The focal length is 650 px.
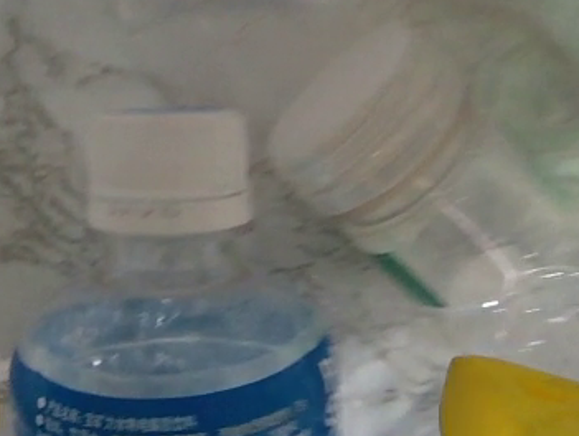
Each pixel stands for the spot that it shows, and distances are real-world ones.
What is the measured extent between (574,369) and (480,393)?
0.063 meters

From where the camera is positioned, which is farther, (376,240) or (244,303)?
(376,240)

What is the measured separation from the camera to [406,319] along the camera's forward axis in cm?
18.4

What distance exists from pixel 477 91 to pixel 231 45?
0.193ft

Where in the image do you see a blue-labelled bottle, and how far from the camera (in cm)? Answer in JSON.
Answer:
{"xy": [170, 435], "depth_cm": 9.9}

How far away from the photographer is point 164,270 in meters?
0.114

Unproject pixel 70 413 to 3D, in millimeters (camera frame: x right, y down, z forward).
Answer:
(-35, 31, 101)

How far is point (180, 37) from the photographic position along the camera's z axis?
150mm

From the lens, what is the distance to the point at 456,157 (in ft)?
0.432

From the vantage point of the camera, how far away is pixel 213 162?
109 mm

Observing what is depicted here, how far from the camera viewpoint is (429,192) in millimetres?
132

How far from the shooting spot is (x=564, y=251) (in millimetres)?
136

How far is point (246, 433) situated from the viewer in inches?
4.04

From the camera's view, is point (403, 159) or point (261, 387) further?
point (403, 159)

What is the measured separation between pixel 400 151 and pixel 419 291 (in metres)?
0.034

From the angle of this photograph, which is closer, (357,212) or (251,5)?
(357,212)

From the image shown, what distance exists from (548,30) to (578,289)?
5.2 centimetres

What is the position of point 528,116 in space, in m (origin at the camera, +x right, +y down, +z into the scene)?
(0.048, -0.021, 0.136)
